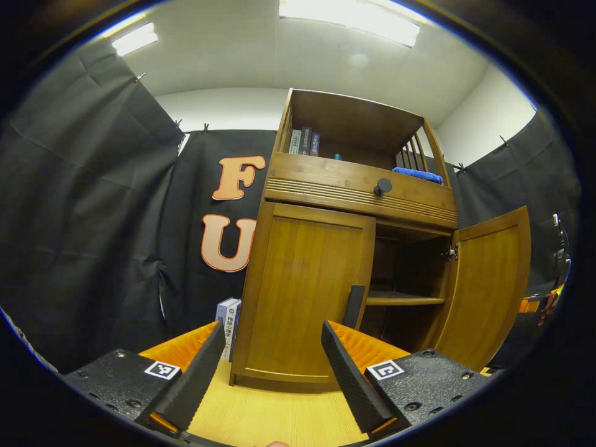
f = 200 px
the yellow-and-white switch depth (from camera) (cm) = no yellow-and-white switch in this image
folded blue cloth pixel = (418, 174)
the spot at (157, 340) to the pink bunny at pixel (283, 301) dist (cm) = pink bunny not visible
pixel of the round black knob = (382, 185)
